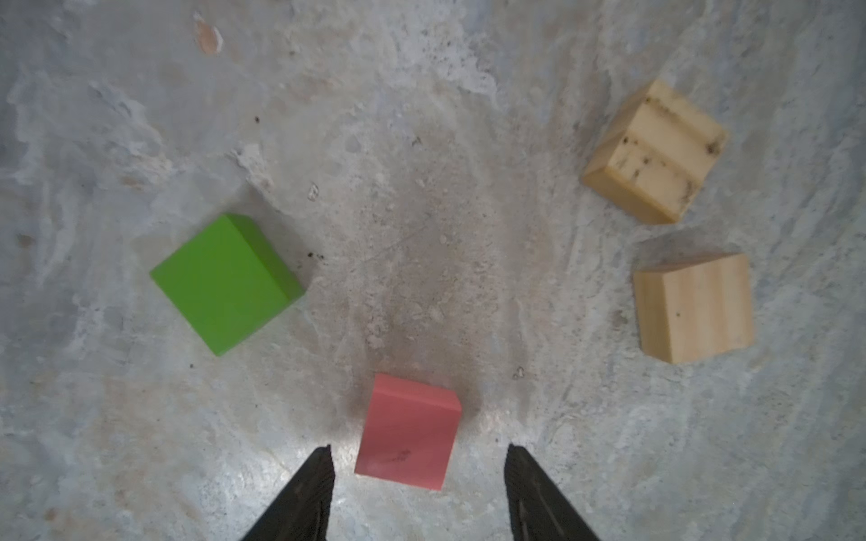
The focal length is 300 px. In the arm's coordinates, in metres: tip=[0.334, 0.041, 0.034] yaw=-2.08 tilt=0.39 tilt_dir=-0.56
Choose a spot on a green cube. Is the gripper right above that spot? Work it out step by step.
Green cube: at (227, 280)
Spot straight below the gripper: (413, 451)
Error right in the picture ≈ -0.055 m
Error up in the picture ≈ 0.054 m
Picture right, in the arm's axes = (cos(yaw), sin(yaw)) = (cos(-2.08), sin(-2.08)) = (-0.487, -0.873)
Picture up, in the arm's axes = (-sin(yaw), cos(yaw)) = (0.873, -0.487)
Move = error right * picture right + error up * picture up = -0.055 * (-0.487, -0.873) + 0.054 * (0.873, -0.487) = (0.074, 0.022) m
Goal = tip + move = (0.334, 0.041) + (0.074, 0.022) = (0.408, 0.063) m
Length of the move = sqrt(0.074^2 + 0.022^2) = 0.077 m
Lined up (within 0.02 m)? 0.077 >= 0.02, so no
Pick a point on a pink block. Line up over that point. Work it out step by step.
Pink block: at (413, 415)
Spot straight below the gripper: (413, 451)
Error right in the picture ≈ 0.000 m
Error up in the picture ≈ 0.012 m
Picture right, in the arm's axes = (cos(yaw), sin(yaw)) = (cos(-2.08), sin(-2.08)) = (-0.487, -0.873)
Picture up, in the arm's axes = (-sin(yaw), cos(yaw)) = (0.873, -0.487)
Move = error right * picture right + error up * picture up = 0.000 * (-0.487, -0.873) + 0.012 * (0.873, -0.487) = (0.010, -0.006) m
Goal = tip + move = (0.334, 0.041) + (0.010, -0.006) = (0.344, 0.035) m
Length of the move = sqrt(0.010^2 + (-0.006)^2) = 0.012 m
Lined up before the move (within 0.02 m)? 0.012 < 0.02, so yes
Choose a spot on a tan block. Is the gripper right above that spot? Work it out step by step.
Tan block: at (693, 297)
Spot straight below the gripper: (413, 451)
Error right in the picture ≈ 0.092 m
Error up in the picture ≈ 0.048 m
Picture right, in the arm's axes = (cos(yaw), sin(yaw)) = (cos(-2.08), sin(-2.08)) = (-0.487, -0.873)
Picture up, in the arm's axes = (-sin(yaw), cos(yaw)) = (0.873, -0.487)
Move = error right * picture right + error up * picture up = 0.092 * (-0.487, -0.873) + 0.048 * (0.873, -0.487) = (-0.003, -0.104) m
Goal = tip + move = (0.334, 0.041) + (-0.003, -0.104) = (0.331, -0.063) m
Length of the move = sqrt((-0.003)^2 + (-0.104)^2) = 0.104 m
Lined up (within 0.02 m)? 0.104 >= 0.02, so no
